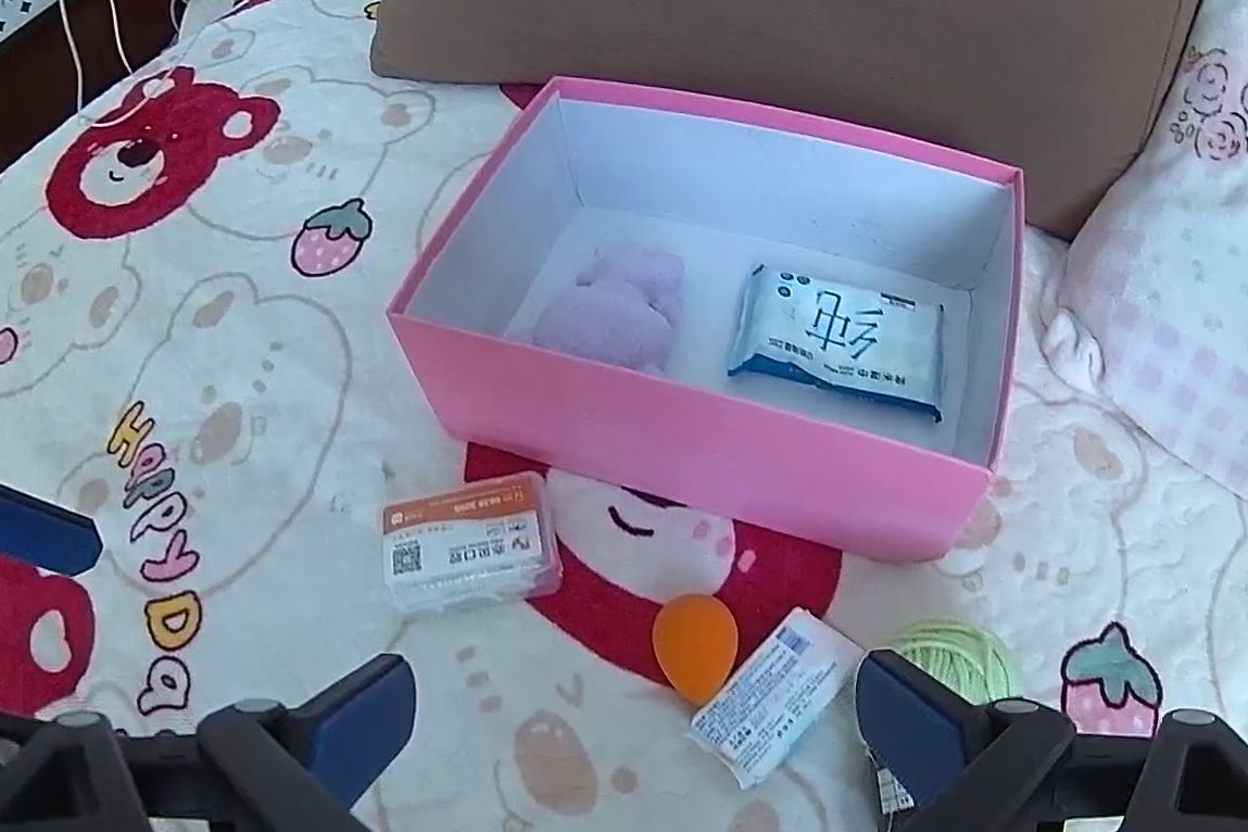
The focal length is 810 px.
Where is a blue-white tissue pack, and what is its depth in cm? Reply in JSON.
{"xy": [837, 344], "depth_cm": 44.8}
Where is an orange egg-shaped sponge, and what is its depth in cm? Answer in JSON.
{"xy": [696, 643], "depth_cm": 36.7}
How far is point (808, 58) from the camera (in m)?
0.475
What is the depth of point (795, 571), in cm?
40.8
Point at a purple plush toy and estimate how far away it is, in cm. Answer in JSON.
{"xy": [609, 310], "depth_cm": 44.9}
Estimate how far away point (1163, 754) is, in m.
0.071
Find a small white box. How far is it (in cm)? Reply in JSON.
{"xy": [778, 695], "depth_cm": 35.7}
